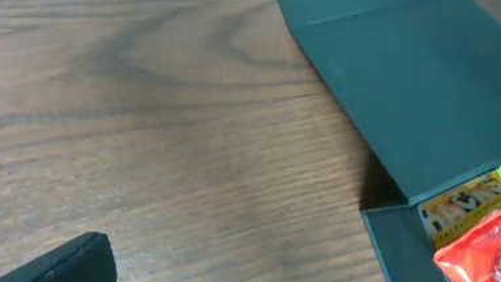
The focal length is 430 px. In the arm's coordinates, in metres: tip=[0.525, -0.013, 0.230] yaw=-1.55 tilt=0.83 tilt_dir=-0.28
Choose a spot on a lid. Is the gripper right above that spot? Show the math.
Lid: pixel (455, 99)
Going straight down, the gripper lands at: (205, 250)
Offset right in the image: about 0.179 m
Offset up in the image: about 0.114 m
Image right, in the arm's axes = (cos(yaw), sin(yaw)) = (cos(-1.55), sin(-1.55)) = (0.021, -1.000)
Image up, in the arm's axes = (-sin(yaw), cos(yaw)) = (1.000, 0.021)
Move = offset right * image right + offset up * image up = 0.179 * (0.021, -1.000) + 0.114 * (1.000, 0.021) = (0.118, -0.177) m
New position = tip + move = (0.525, -0.013) + (0.118, -0.177) = (0.643, -0.190) m
Length of the move = sqrt(0.118^2 + (-0.177)^2) = 0.213 m
Lined up (within 0.02 m)? 0.213 >= 0.02, so no
